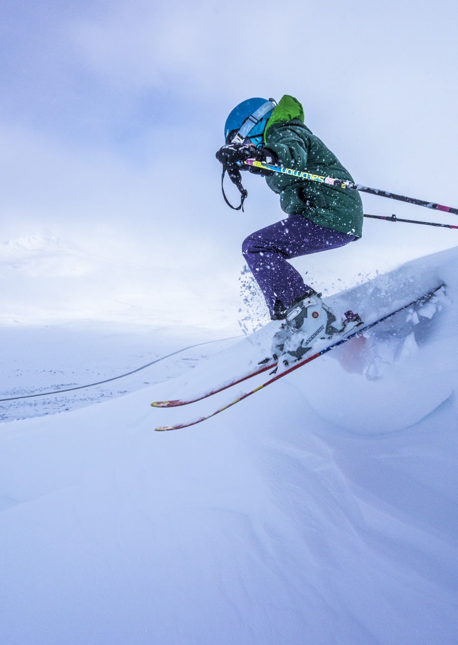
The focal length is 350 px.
the blue ski helmet depth value (meters): 1.39
the white ski boot at column 308, row 329 distance from lens (meters): 1.39
the skier at column 303, row 219 to the blue ski helmet at column 249, row 120 dist (meters): 0.45
the black glove at column 236, row 153 depth value (meters): 1.21
camera-to-ski at column 302, row 362 distance (meters): 1.37
depth to the skier (meters): 1.41
